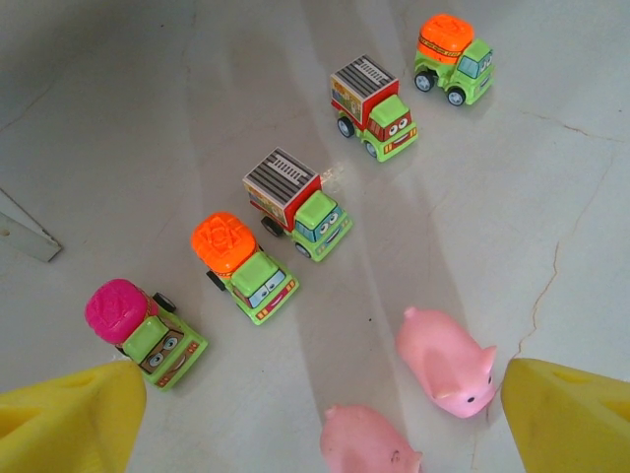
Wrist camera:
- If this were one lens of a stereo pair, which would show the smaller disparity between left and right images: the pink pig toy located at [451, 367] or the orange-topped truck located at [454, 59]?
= the orange-topped truck
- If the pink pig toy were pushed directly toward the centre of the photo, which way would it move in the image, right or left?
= left
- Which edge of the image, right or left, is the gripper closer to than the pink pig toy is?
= left
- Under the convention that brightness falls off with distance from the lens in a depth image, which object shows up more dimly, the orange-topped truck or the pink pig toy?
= the orange-topped truck
